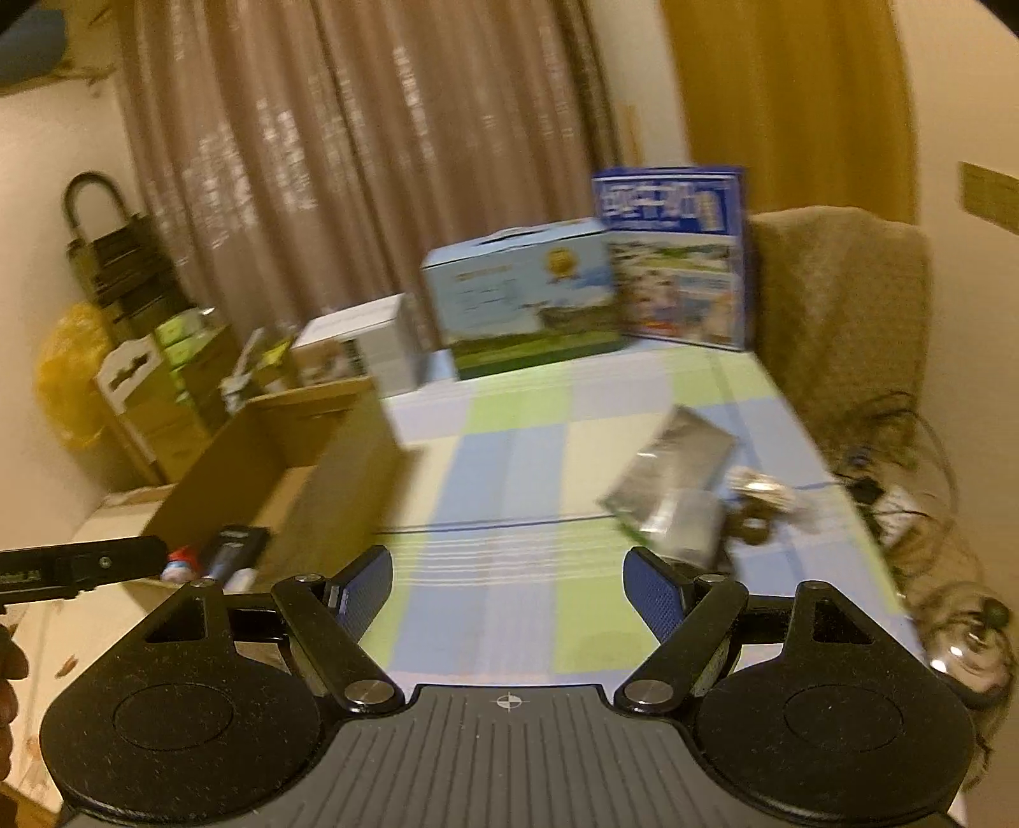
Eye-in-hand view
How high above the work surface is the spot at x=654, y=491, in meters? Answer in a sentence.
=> Measured up from the work surface, the spot at x=654, y=491 is at 0.038 m.
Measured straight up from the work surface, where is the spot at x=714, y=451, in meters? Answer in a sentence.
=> The spot at x=714, y=451 is 0.024 m above the work surface.
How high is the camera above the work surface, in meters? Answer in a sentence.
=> The camera is 0.355 m above the work surface.
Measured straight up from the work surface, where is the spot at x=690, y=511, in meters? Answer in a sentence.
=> The spot at x=690, y=511 is 0.033 m above the work surface.
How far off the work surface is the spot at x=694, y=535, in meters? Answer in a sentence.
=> Relative to the work surface, the height of the spot at x=694, y=535 is 0.027 m.
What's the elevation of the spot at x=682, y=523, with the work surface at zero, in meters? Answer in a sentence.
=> Measured up from the work surface, the spot at x=682, y=523 is at 0.029 m.
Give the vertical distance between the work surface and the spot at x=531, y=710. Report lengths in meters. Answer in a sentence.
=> Relative to the work surface, the height of the spot at x=531, y=710 is 0.296 m.
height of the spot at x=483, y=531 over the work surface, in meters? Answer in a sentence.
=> Measured up from the work surface, the spot at x=483, y=531 is at 0.000 m.
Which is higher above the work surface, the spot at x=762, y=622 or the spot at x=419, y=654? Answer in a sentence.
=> Of the spot at x=762, y=622 and the spot at x=419, y=654, the spot at x=762, y=622 is higher.
